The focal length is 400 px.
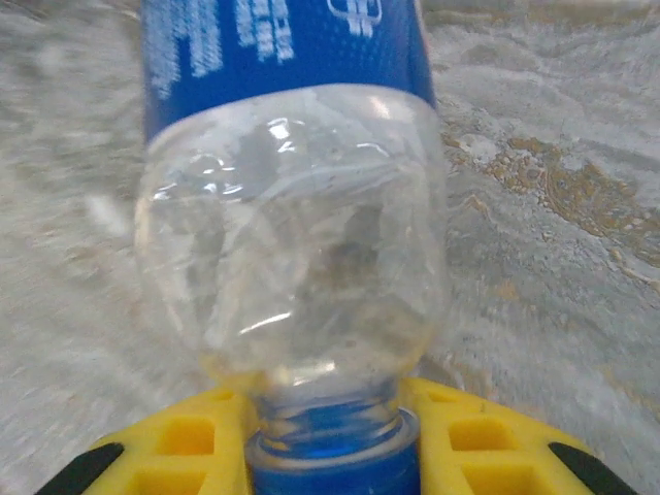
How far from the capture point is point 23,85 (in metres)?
0.24

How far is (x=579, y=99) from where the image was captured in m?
0.18

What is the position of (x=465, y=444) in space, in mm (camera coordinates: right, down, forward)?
(24, 35, 70)

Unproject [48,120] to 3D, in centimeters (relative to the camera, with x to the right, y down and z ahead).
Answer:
(-16.1, -7.3, 22.7)

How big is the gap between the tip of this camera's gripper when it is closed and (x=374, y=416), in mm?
37

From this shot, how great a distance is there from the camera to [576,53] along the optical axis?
0.602 ft

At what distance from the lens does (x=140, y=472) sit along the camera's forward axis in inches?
2.23

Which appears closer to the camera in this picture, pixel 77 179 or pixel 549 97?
pixel 549 97

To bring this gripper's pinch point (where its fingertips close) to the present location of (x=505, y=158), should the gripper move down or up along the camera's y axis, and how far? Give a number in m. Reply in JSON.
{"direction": "up", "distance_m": 0.075}

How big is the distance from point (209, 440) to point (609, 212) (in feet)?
0.57

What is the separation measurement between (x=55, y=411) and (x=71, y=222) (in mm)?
94

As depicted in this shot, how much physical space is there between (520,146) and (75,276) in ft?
0.73

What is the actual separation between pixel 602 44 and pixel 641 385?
0.487ft

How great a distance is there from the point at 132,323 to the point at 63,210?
0.249ft

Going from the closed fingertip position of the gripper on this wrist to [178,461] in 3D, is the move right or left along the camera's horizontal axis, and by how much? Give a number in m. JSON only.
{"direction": "left", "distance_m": 0.023}

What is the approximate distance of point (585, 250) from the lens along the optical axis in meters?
0.17

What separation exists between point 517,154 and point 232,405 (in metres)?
0.16

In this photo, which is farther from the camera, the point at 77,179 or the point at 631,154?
the point at 77,179

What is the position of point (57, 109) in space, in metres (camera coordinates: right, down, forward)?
(-0.156, -0.079, 0.227)

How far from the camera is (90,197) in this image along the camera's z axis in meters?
0.21

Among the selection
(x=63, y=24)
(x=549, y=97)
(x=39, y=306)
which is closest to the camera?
(x=549, y=97)

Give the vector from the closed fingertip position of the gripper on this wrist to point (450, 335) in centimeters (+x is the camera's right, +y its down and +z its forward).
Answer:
(4.8, 0.1, 7.4)

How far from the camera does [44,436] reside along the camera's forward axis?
0.19 m

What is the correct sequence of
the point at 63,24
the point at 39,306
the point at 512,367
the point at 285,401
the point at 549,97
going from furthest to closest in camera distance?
the point at 63,24 → the point at 39,306 → the point at 549,97 → the point at 512,367 → the point at 285,401

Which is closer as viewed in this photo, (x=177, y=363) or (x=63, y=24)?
(x=177, y=363)

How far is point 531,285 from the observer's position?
0.17 m

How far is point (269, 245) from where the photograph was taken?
63mm
